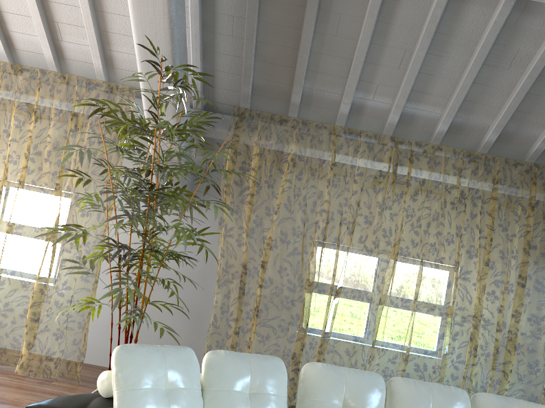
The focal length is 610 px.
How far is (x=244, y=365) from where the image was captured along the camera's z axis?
10.4 ft

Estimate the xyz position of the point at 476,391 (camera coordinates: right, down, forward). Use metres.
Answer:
(3.26, 2.99, 9.56)

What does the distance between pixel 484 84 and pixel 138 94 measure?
118 inches

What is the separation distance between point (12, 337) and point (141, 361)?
10.6m

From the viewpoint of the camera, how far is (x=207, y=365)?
3.14 meters

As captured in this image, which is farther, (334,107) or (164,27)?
(334,107)

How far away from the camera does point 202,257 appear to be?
6027mm

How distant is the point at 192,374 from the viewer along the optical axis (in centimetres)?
300

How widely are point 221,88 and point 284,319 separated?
6372 mm

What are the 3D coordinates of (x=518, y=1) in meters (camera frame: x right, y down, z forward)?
(1.66, -1.36, 4.12)

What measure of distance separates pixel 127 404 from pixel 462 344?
27.9ft

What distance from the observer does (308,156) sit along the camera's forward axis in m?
11.6

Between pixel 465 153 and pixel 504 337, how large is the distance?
3.25m

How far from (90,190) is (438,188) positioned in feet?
22.7

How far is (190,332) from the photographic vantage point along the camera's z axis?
595cm

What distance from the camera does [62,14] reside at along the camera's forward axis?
4.94 metres

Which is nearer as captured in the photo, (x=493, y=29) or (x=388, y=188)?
(x=493, y=29)

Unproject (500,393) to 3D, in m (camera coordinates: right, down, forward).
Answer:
(5.01, 4.16, 13.15)

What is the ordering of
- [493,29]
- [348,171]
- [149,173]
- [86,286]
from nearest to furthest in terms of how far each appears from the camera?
[149,173] < [493,29] < [348,171] < [86,286]

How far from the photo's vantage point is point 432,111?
5.14m

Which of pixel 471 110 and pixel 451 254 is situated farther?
pixel 451 254

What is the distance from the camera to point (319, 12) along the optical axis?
4.48 metres

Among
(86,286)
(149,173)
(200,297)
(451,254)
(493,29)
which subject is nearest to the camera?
(149,173)
